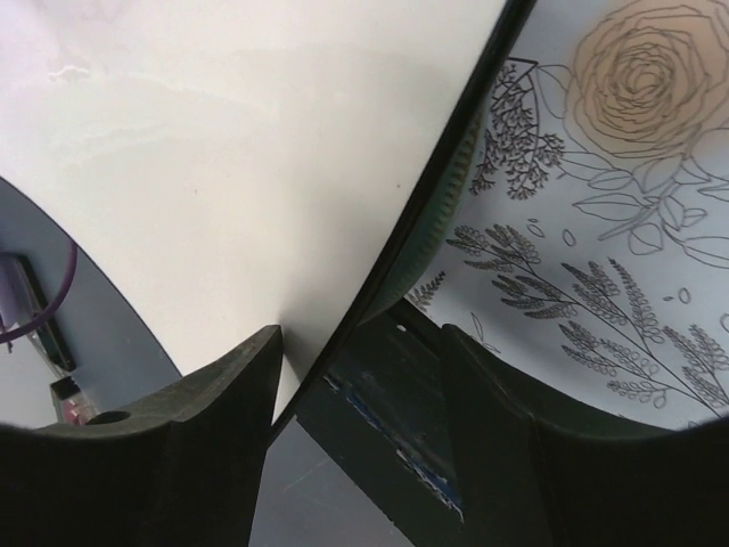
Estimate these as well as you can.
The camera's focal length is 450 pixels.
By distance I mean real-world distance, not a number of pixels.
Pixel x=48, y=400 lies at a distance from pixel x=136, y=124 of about 75.5 cm.
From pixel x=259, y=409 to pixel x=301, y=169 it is 6.6 cm.
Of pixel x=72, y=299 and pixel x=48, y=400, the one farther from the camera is pixel x=48, y=400.
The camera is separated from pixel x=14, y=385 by 71.2 cm.
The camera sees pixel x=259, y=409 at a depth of 11.5 cm.
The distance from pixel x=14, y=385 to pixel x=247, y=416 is 82.2 cm.
